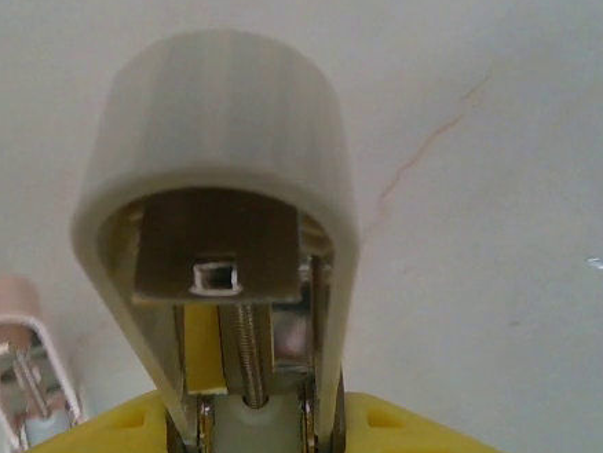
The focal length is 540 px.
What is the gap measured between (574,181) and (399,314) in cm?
12.4

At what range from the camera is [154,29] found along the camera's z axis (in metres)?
0.235

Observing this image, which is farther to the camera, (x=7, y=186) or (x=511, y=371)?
(x=511, y=371)

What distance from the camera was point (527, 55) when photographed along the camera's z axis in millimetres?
298

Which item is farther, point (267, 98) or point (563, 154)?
point (563, 154)

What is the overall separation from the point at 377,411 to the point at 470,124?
0.219 m

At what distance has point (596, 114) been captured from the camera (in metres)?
0.302

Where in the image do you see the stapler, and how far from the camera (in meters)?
(218, 156), 0.049 meters

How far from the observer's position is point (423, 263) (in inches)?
9.78

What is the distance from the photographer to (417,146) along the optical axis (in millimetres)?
262

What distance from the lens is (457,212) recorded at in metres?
0.260

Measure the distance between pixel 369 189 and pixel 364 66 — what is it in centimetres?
6.2

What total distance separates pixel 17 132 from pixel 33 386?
106 mm

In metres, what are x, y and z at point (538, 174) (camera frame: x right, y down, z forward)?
(0.118, -0.026, 0.281)

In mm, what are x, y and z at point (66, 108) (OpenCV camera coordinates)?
(-96, -49, 214)

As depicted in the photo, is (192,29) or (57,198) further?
(192,29)

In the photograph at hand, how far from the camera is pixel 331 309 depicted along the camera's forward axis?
2.42 inches

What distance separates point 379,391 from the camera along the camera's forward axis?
0.228 metres
